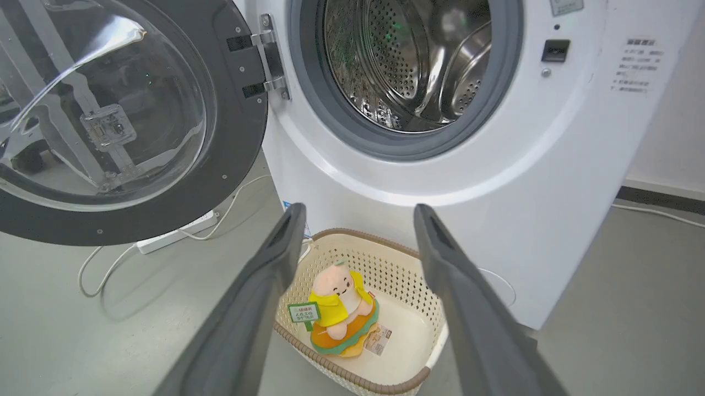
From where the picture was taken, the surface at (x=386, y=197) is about fifty centimetres away.
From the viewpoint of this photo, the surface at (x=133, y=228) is forty-four centimetres away.
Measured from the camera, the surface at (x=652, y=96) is twenty-three centimetres away.
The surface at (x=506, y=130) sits thirty-four centimetres from the camera.
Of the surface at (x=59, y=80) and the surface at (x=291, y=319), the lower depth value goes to the surface at (x=59, y=80).
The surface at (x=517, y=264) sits forty-two centimetres from the camera.
